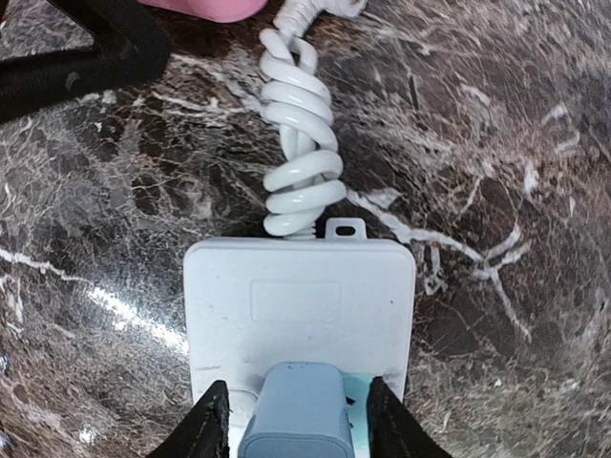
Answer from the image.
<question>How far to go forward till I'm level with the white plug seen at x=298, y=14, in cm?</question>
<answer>approx. 7.9 centimeters</answer>
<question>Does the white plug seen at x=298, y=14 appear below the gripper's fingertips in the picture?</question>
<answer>no</answer>
